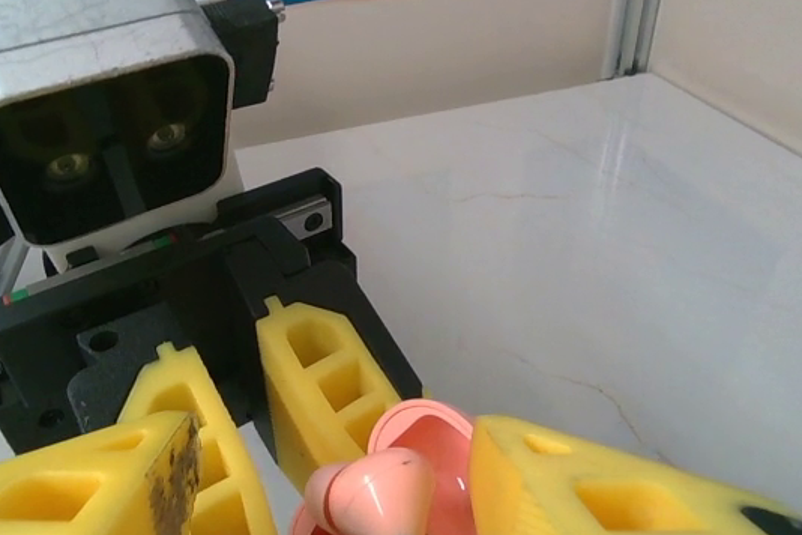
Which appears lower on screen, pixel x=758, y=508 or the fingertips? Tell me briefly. In the picture, pixel x=758, y=508 appears lower than the fingertips.
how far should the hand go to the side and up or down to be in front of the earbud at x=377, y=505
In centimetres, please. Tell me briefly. 0.7 centimeters to the right and 0.5 centimeters down, roughly.
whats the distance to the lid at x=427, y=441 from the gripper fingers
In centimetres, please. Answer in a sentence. Distance is 1.6 centimeters.
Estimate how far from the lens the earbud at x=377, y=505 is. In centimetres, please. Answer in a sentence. It's roughly 8.9 centimeters from the lens.
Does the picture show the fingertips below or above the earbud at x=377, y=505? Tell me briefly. The fingertips appear above the earbud at x=377, y=505 in the picture.
